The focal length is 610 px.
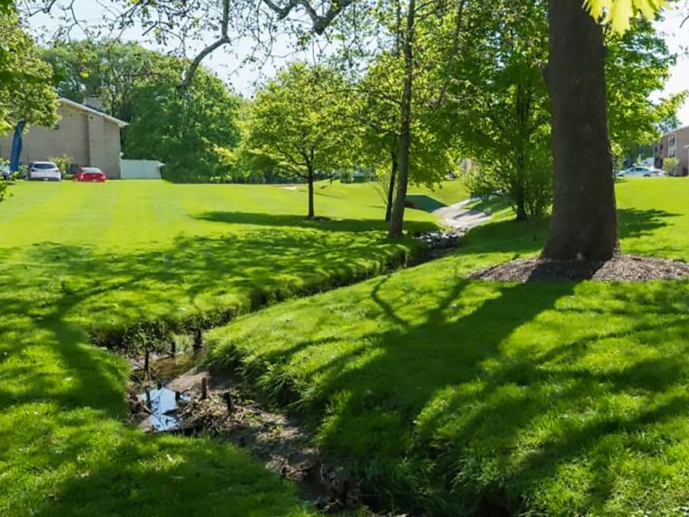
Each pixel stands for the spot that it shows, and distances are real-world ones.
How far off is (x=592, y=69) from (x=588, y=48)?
30 centimetres

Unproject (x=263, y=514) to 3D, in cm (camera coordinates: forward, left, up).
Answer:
(408, 55, -171)

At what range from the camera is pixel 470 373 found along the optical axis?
231 inches

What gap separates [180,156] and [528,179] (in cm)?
5357

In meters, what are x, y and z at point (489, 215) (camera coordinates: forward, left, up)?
(34.68, -8.17, 2.45)

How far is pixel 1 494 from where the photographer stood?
419cm

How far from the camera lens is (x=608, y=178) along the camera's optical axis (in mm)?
9131

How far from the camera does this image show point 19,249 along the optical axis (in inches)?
590

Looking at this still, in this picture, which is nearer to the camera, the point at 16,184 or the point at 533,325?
the point at 533,325

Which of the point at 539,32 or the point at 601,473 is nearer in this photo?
the point at 601,473

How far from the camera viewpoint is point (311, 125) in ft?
83.1

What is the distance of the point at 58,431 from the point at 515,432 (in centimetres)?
386

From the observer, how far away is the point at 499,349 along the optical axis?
21.1 feet

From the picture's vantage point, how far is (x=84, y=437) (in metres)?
5.20

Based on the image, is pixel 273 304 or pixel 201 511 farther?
pixel 273 304

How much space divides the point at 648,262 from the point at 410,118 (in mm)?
10824

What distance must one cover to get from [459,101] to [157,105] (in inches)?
2135

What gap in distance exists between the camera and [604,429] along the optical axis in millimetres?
4482

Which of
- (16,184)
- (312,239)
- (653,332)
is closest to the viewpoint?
(653,332)

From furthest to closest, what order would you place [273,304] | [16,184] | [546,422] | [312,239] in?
[16,184], [312,239], [273,304], [546,422]

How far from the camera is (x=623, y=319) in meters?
7.01

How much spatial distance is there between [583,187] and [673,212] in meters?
12.1

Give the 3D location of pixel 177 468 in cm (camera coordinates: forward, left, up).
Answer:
(471, 130, -163)
